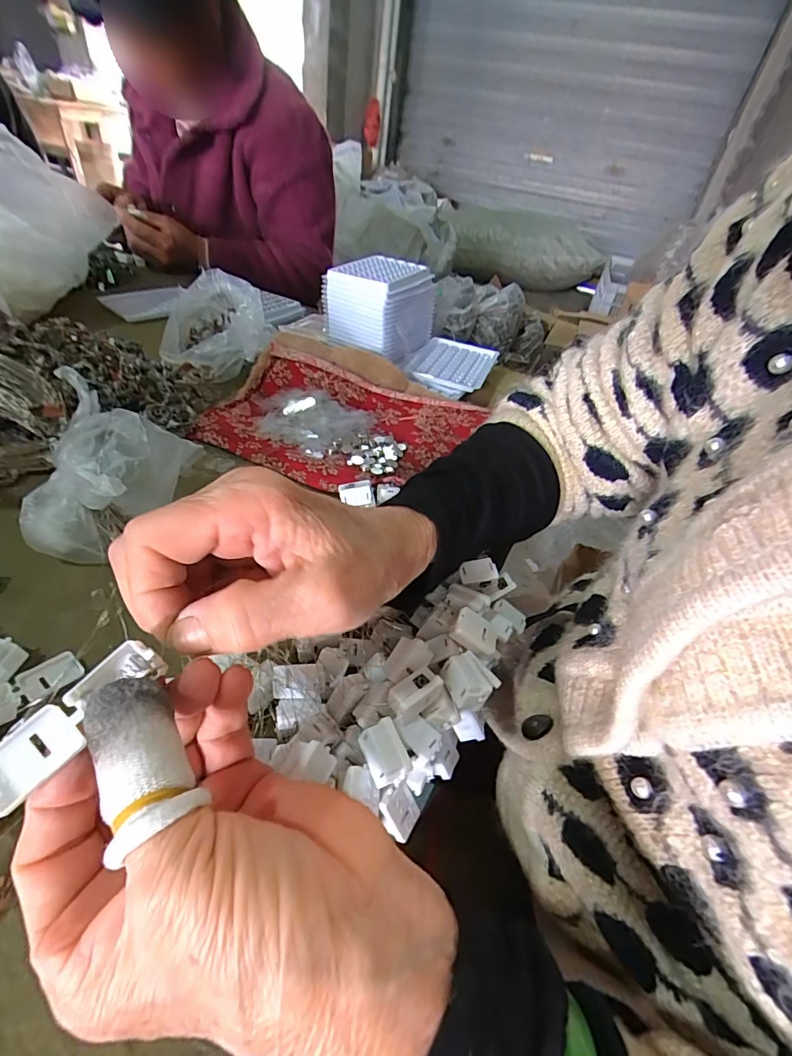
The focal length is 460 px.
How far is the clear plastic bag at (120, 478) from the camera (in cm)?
35.5
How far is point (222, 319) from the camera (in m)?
0.50
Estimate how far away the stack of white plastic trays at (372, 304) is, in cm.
59.8
